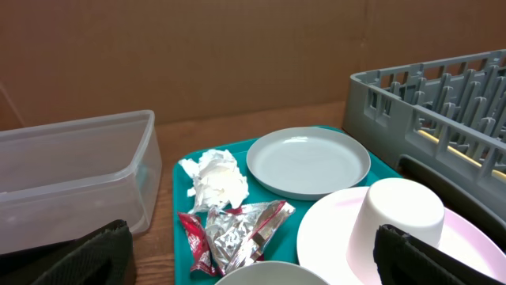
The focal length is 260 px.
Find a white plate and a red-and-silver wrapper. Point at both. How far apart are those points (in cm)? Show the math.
White plate: pixel (308, 161), depth ≈ 41.9 cm
Red-and-silver wrapper: pixel (241, 228), depth ≈ 27.5 cm
Offset across the image ≈ 11.9 cm
Depth offset = 41.9 - 27.5 = 14.4 cm
Straight-line distance = sqrt(offset across the image^2 + depth offset^2) = sqrt(11.9^2 + 14.4^2) = 18.7 cm
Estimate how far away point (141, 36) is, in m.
0.524
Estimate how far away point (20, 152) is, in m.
0.397
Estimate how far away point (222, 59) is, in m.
0.564
